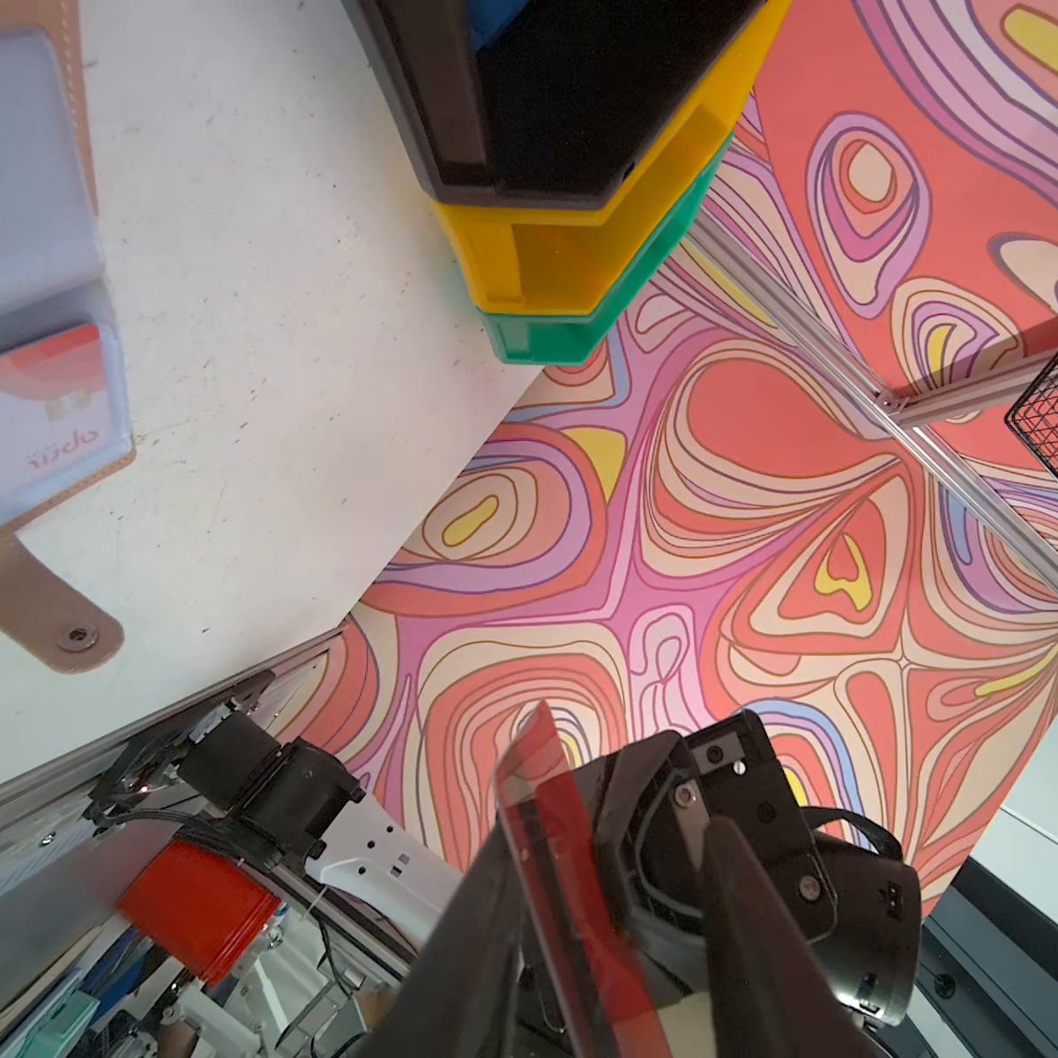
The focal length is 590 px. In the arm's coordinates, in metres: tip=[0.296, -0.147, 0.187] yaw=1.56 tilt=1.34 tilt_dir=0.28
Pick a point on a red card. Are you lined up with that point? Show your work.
Red card: pixel (547, 805)
Spot straight below the gripper: (513, 783)
Error right in the image ≈ 0.003 m
Error up in the image ≈ 0.005 m (measured in the arm's xy plane; from this camera angle, the point appears below the landing spot)
Image right, in the arm's axes = (cos(yaw), sin(yaw)) = (cos(1.56), sin(1.56)) = (0.011, 1.000)
Image up, in the arm's axes = (-sin(yaw), cos(yaw)) = (-1.000, 0.011)
Move = error right × image right + error up × image up = 0.003 × (0.011, 1.000) + 0.005 × (-1.000, 0.011) = (-0.005, 0.003) m
Goal = tip + move = (0.296, -0.147) + (-0.005, 0.003) = (0.291, -0.144) m
Length of the move = √((-0.005)² + 0.003²) = 0.006 m
Lined up (within 0.02 m)? 0.006 < 0.02, so yes
